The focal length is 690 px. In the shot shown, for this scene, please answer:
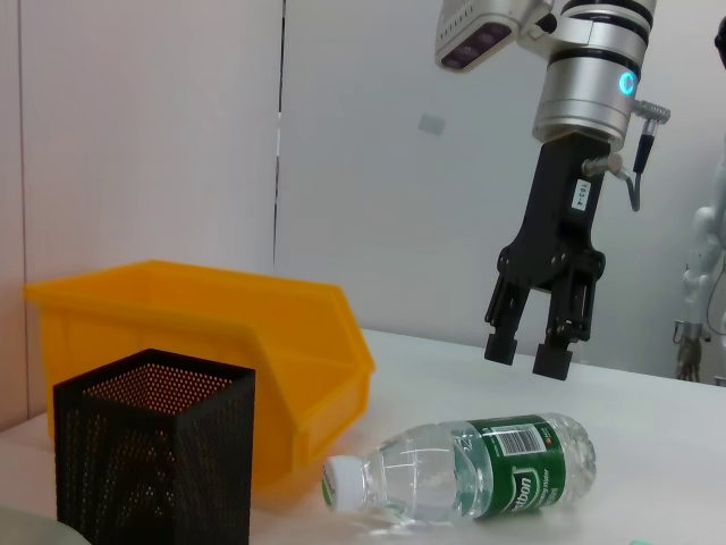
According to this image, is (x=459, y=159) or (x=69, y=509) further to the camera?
(x=459, y=159)

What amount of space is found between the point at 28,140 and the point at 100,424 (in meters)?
0.290

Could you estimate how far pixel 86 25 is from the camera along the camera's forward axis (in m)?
0.561

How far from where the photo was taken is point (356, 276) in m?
0.893

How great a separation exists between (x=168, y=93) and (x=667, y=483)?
0.549 m

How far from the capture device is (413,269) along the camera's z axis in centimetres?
86.6

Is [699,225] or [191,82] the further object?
[699,225]

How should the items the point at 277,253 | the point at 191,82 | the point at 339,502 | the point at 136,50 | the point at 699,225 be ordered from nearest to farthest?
the point at 339,502 → the point at 136,50 → the point at 191,82 → the point at 277,253 → the point at 699,225

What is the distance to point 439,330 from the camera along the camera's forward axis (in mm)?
870

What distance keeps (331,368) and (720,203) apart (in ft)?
6.450

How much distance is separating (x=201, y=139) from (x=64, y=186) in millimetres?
200

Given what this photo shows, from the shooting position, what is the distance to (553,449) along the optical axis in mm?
446

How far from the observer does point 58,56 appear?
53.9 centimetres

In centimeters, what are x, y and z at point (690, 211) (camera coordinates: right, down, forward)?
(112.4, -21.3, 234.3)

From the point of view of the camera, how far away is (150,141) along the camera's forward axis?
25.78 inches

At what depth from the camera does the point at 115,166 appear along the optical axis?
61.5 centimetres

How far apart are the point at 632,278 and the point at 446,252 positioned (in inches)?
71.29

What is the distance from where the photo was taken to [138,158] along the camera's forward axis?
64.4 cm

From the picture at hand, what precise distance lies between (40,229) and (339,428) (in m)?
0.281

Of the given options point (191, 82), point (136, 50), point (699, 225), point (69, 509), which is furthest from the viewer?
point (699, 225)

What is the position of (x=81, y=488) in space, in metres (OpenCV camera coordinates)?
(-0.132, 0.103, 0.337)

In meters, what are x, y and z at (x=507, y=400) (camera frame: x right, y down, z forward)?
(0.146, 0.120, 0.666)

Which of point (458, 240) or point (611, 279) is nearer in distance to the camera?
point (458, 240)
